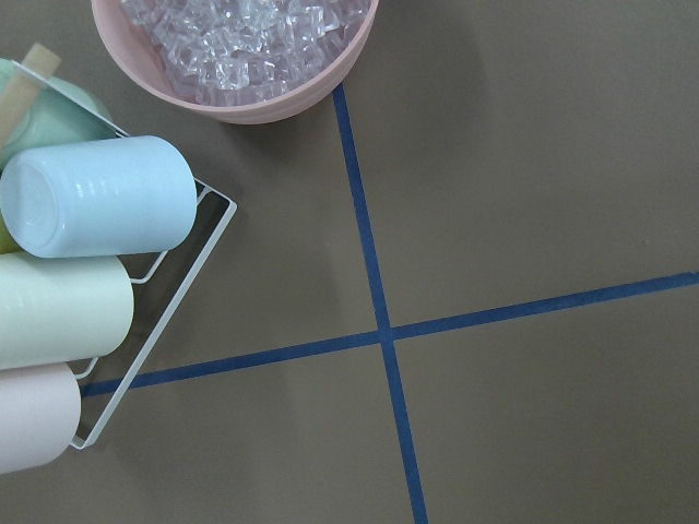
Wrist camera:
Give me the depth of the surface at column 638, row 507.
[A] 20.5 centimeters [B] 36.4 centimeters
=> [B] 36.4 centimeters
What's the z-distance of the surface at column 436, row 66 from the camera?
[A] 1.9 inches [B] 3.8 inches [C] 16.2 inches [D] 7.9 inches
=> [C] 16.2 inches
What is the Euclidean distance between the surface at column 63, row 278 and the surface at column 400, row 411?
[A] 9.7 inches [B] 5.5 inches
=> [A] 9.7 inches
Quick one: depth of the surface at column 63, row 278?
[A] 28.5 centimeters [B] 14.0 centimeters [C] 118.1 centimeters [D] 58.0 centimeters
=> [A] 28.5 centimeters
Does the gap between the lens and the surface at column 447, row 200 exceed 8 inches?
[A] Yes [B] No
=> [A] Yes
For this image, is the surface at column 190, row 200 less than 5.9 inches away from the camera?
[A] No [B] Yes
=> [A] No
